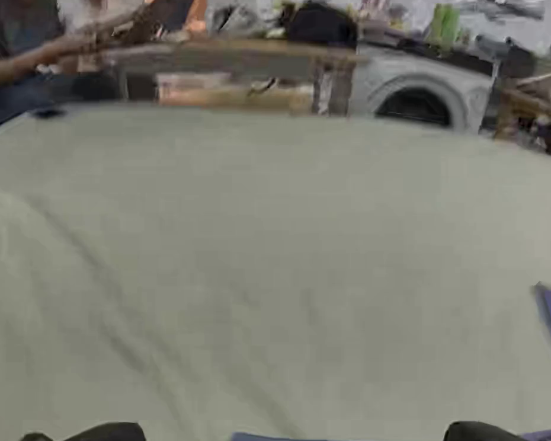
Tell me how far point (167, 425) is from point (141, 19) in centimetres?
106.5

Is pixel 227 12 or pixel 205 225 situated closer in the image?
pixel 205 225

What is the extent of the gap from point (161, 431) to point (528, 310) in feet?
1.239

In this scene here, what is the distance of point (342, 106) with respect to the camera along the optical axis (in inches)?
50.36

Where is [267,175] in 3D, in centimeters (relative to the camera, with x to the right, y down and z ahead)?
(-1.2, -6.8, 51.2)

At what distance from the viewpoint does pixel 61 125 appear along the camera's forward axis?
0.719 meters

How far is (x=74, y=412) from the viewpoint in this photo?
0.586ft

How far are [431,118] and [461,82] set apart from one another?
7.94 inches

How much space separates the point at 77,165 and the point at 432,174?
2.101 ft

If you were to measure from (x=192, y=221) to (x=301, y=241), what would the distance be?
128 millimetres

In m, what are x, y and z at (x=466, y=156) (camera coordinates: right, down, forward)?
(0.468, -0.171, 0.747)

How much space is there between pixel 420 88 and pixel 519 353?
1.194 m

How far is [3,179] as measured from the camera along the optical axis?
1.524ft

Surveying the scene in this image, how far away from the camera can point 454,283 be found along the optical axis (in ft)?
1.069

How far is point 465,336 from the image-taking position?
0.862ft

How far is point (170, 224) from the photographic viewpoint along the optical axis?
14.78 inches

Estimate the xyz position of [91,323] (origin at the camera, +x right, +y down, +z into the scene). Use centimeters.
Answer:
(-15.4, 8.0, 24.5)

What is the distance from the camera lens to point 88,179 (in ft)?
1.530

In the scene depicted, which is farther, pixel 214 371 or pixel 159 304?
pixel 159 304

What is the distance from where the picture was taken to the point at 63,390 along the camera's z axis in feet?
0.626

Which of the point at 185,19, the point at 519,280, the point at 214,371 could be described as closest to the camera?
the point at 214,371

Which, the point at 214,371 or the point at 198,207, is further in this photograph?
the point at 198,207

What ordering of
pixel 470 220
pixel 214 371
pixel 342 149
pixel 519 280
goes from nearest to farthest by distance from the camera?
pixel 214 371 → pixel 519 280 → pixel 470 220 → pixel 342 149
